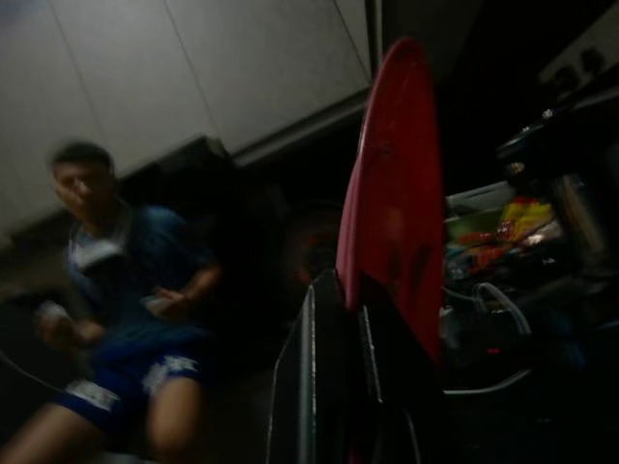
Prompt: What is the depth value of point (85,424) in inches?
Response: 45.8

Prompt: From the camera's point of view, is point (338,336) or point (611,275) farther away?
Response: point (611,275)

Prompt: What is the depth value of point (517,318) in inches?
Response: 21.1

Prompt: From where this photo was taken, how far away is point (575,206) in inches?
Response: 19.1

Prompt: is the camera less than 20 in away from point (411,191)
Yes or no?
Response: yes

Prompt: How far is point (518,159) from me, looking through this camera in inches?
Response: 20.2

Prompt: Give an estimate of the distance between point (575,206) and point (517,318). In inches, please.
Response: 6.5

